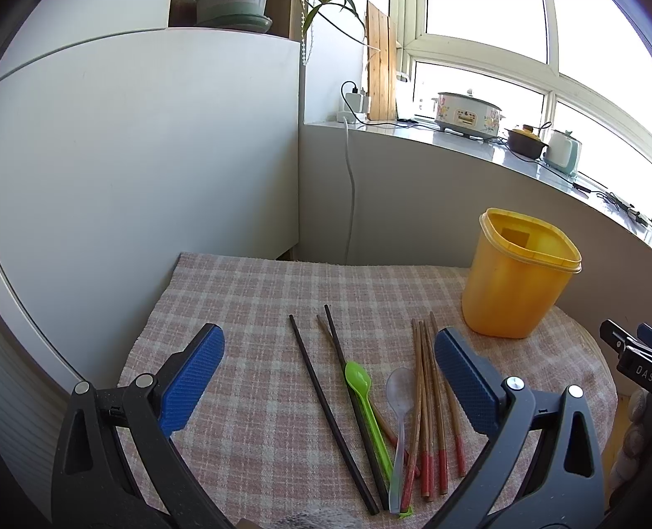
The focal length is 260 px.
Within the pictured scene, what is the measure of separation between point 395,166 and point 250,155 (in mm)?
279

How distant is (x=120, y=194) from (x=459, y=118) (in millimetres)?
941

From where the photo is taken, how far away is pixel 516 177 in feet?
1.11

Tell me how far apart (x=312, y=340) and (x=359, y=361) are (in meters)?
0.06

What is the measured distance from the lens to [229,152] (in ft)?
1.30

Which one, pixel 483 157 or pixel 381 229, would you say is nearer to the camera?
pixel 483 157

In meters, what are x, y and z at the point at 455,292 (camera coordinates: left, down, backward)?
(-0.200, 0.044, -0.360)

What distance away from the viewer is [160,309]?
299mm

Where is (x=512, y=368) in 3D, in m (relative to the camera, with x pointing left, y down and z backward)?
(-0.236, 0.135, -0.241)

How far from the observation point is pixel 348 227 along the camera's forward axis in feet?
1.90

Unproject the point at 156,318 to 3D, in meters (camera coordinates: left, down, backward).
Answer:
(0.229, 0.075, -0.285)

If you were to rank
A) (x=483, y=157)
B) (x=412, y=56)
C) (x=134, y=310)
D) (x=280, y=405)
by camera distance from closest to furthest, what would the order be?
1. (x=280, y=405)
2. (x=134, y=310)
3. (x=483, y=157)
4. (x=412, y=56)

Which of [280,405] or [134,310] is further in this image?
[134,310]

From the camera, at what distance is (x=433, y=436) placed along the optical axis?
19.1 cm

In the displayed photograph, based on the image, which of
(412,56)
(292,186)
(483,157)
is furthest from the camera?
(412,56)

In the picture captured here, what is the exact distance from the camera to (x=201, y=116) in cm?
31.4

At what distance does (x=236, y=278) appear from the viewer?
1.184 ft

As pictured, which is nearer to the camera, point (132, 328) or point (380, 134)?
point (132, 328)

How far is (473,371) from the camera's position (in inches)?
2.82

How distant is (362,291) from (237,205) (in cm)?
28.8

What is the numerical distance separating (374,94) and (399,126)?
0.18 metres

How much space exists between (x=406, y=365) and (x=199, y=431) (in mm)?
229

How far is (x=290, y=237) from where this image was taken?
0.66 meters
